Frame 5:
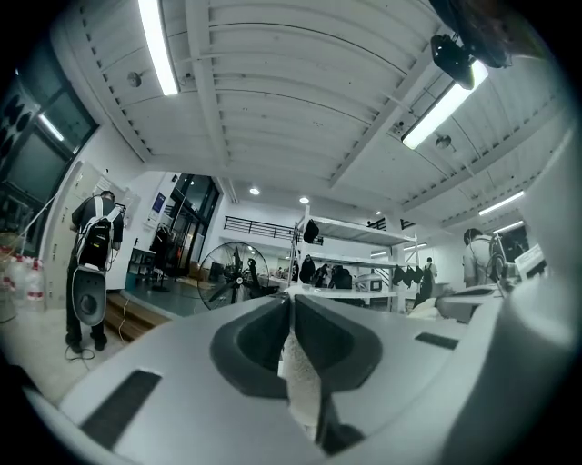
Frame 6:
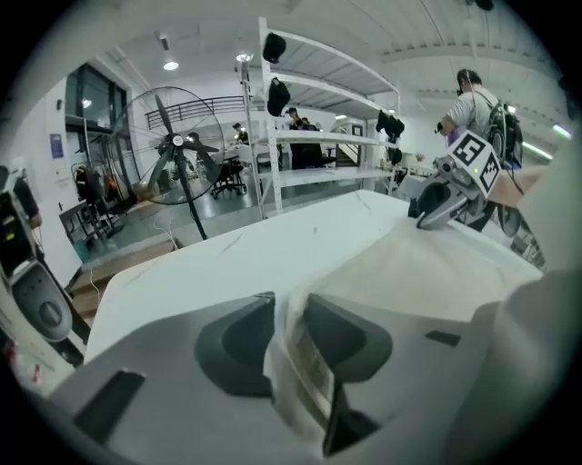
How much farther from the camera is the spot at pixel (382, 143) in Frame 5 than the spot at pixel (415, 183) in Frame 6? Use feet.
0.9 ft

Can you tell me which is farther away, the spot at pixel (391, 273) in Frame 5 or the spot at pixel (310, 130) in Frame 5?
the spot at pixel (391, 273) in Frame 5

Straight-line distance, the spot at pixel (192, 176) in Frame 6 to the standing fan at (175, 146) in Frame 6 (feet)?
0.8 ft

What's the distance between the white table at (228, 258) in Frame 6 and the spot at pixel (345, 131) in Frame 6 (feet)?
5.7 ft

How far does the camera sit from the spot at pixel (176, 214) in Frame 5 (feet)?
11.9 ft

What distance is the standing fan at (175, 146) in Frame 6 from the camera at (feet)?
2.0 ft

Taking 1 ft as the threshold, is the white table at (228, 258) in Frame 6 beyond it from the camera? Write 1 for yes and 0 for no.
0

